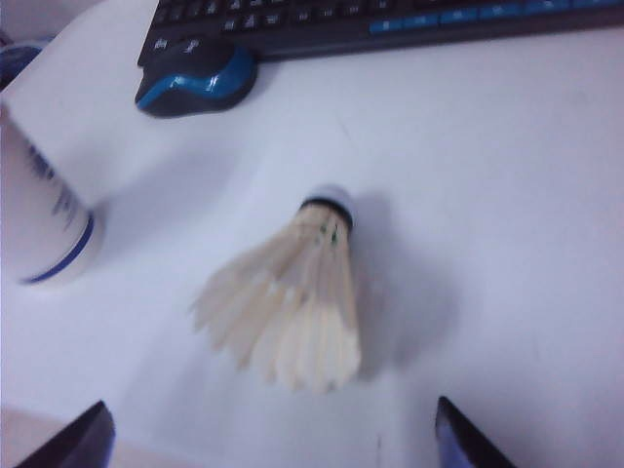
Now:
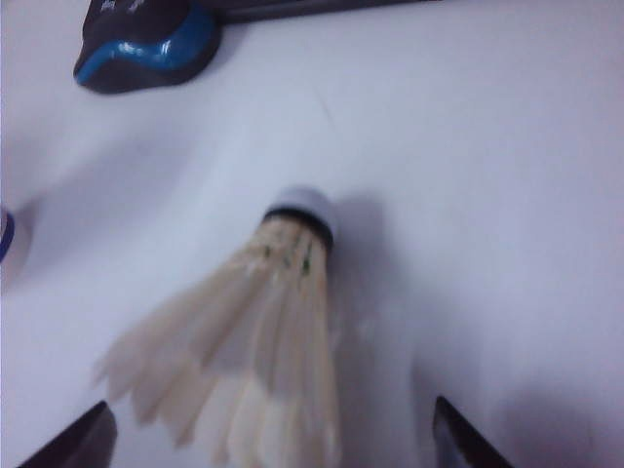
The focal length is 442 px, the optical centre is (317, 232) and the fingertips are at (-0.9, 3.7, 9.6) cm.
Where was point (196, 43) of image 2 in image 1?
[239, 77]
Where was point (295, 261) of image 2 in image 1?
[327, 234]
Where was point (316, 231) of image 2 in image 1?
[340, 216]
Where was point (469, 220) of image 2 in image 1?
[456, 209]
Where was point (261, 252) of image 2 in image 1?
[302, 226]
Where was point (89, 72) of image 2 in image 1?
[150, 100]
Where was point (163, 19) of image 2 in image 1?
[213, 57]
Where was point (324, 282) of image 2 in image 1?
[347, 250]
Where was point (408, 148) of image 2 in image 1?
[410, 157]
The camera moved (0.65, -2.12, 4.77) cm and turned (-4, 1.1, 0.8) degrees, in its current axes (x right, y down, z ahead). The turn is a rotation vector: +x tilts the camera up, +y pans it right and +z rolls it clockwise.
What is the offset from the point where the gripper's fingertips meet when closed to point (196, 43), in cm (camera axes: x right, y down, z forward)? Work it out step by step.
Same point in image 1: (239, 77)
Lens distortion: small
Corrected for the turn = (239, 77) rotated by (4, -1.1, -0.8) degrees = (225, 42)
Shift in x = 225 − 196 = 29 px
Pixels from centre = 225 − 317 = -92 px
Depth = (focal length × move right − pixels from centre × move ahead) ÷ shift = (442 × 0.65 − (-92) × 4.77) ÷ 29 = (287.3 − (-438.84)) ÷ 29 = 726.14 ÷ 29 = 25.0 cm
Right of the camera = (x − centre x) × depth ÷ focal length = (196 − 317) × 25.0 ÷ 442 = -6.8 cm
Down from the camera = (y − centre y) × depth ÷ focal length = (43 − 232) × 25.0 ÷ 442 = -10.7 cm
Offset = (right, down, depth) − fingertips = (-6.8, -10.7, 25.0) − (-0.9, 3.7, 9.6) = (-5.9, -14.4, 15.4) cm
Between the fingers? no
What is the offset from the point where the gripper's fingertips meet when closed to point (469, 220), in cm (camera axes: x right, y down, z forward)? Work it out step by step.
Same point in image 1: (456, 209)
Lens distortion: small
Corrected for the turn = (456, 209) rotated by (4, -1.1, -0.8) degrees = (447, 176)
Shift in y = 176 − 220 = -44 px
Pixels from centre = 176 − 232 = -56 px
Depth = (focal length × move down − pixels from centre × move ahead) ÷ shift = (442 × (-2.12) − (-56) × 4.77) ÷ (-44) = (-937.04 − (-267.12)) ÷ (-44) = -669.92 ÷ (-44) = 15.2 cm
Right of the camera = (x − centre x) × depth ÷ focal length = (469 − 317) × 15.2 ÷ 442 = 5.2 cm
Down from the camera = (y − centre y) × depth ÷ focal length = (220 − 232) × 15.2 ÷ 442 = -0.4 cm
Offset = (right, down, depth) − fingertips = (5.2, -0.4, 15.2) − (-0.9, 3.7, 9.6) = (6.1, -4.1, 5.6) cm
Between the fingers? no
